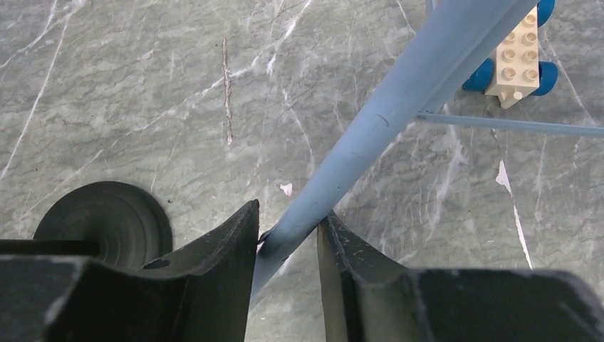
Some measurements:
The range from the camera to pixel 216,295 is 7.7 centimeters.
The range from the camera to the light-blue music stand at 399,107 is 8.1 centimeters.
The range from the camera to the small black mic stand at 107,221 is 24.6 centimeters.
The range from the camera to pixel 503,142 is 25.5 centimeters.
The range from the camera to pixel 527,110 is 25.9 centimeters.
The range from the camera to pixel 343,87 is 27.5 centimeters.
